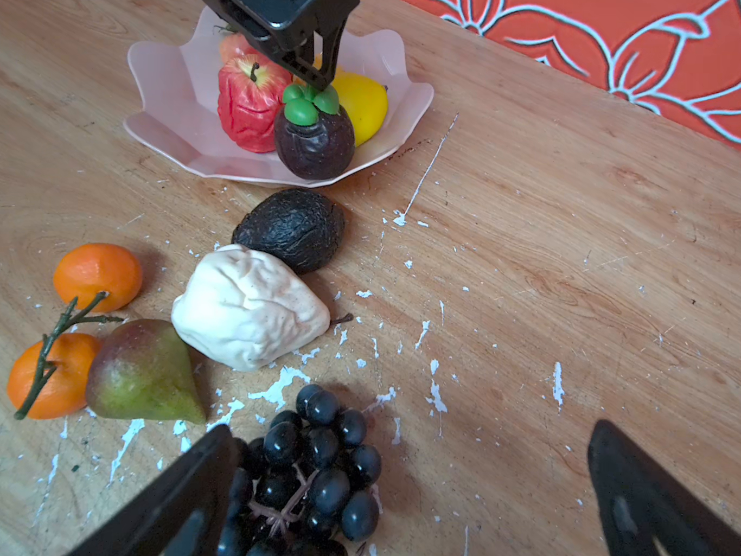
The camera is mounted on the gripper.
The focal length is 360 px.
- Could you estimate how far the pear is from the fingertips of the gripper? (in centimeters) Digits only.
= 17.3
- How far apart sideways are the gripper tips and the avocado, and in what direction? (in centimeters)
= left by 8.3
